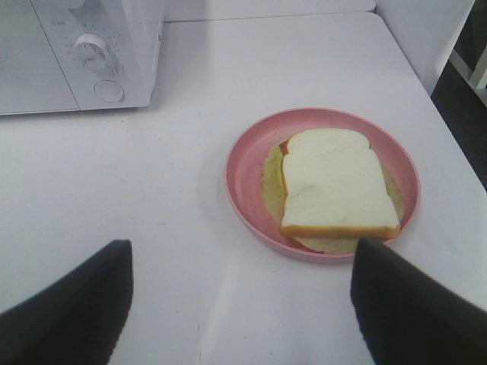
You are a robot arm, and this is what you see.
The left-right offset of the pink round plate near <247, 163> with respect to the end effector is 12 mm to the right.
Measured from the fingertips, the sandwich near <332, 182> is 277 mm away.
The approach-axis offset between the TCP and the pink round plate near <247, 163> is 317 mm.
